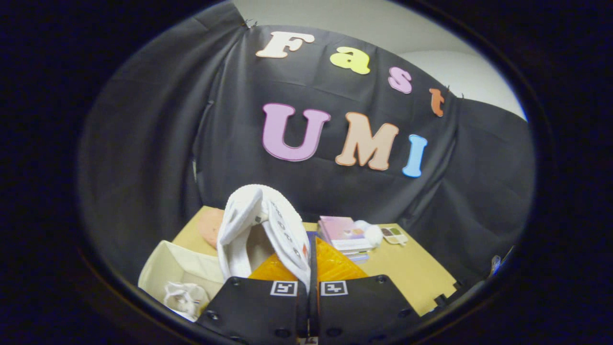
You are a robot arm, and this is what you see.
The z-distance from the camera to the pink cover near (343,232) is 21.9 inches.
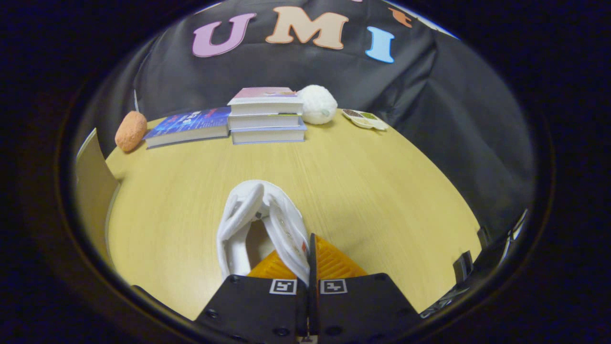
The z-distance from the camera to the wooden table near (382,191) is 9.9 inches.
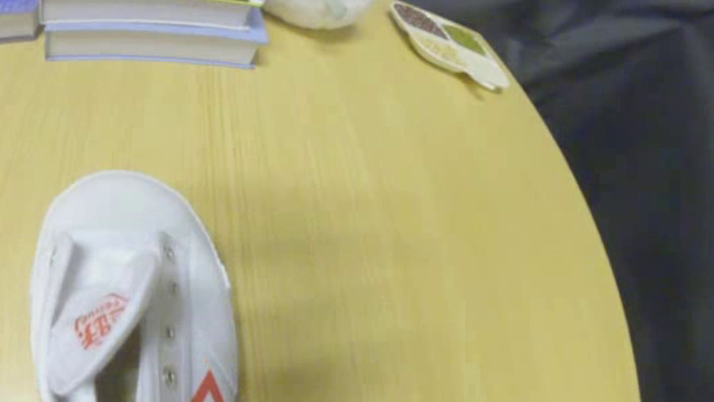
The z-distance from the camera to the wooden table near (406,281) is 11.3 inches.
